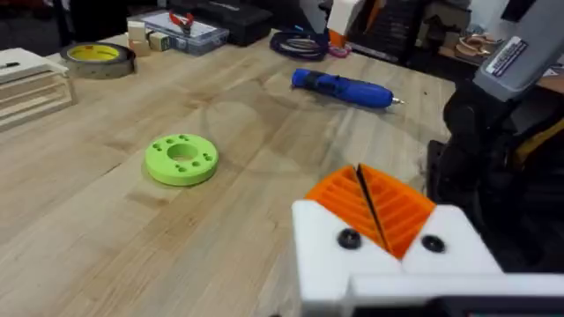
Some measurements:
I'm about to grab the bright green round disc seen at [181, 155]. How wide is it in mm? Answer in a sentence.
Answer: It's about 85 mm across.
Tell me the distance from the viewpoint to the bright green round disc seen at [181, 155]. Report lengths in mm. Tell me briefly.
Answer: Looks like 422 mm.
